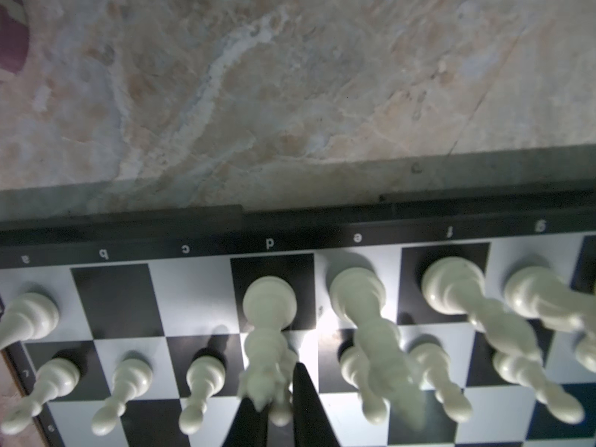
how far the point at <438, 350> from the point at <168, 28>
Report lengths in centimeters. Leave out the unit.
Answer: 15.1
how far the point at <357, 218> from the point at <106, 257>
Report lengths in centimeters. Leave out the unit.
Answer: 9.4
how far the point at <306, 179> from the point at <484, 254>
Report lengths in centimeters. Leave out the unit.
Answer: 7.0
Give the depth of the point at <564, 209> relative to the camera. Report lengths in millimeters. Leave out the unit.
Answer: 93
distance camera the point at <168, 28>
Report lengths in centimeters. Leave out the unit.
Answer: 8.7
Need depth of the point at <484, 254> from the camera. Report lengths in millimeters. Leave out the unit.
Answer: 96
